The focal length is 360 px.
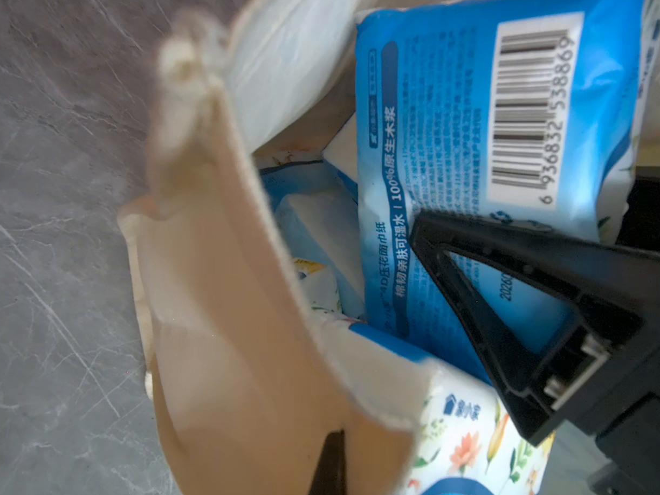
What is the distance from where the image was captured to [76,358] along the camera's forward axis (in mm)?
294

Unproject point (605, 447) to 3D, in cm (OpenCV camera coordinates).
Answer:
(8.4, 5.7, 10.5)

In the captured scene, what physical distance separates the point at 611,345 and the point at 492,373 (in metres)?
0.041

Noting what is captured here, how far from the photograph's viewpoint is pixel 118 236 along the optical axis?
0.313m

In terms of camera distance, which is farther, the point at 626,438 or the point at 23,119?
the point at 23,119

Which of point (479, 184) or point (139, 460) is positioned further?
point (139, 460)

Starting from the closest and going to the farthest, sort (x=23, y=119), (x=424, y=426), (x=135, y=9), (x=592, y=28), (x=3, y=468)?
(x=592, y=28) → (x=424, y=426) → (x=3, y=468) → (x=23, y=119) → (x=135, y=9)

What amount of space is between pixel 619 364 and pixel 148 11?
0.422 metres

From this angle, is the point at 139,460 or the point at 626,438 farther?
the point at 139,460

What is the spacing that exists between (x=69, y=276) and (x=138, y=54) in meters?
0.191

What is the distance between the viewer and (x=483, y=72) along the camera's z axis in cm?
9.8

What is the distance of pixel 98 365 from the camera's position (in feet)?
0.978

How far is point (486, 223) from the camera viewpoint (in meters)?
0.116

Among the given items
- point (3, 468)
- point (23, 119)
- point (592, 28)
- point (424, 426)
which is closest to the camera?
point (592, 28)

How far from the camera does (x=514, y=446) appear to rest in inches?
5.49

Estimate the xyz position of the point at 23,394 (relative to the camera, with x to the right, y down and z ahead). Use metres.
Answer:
(-0.223, 0.101, 0.281)

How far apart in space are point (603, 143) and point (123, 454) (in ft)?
1.171

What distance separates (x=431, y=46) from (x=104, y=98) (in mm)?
319

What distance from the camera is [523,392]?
0.120m

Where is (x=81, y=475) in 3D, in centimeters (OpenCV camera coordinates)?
(-18.5, 16.0, 28.5)

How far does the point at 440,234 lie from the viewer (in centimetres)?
12.4

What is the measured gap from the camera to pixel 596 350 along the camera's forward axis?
0.098m

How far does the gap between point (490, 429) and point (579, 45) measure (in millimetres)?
118
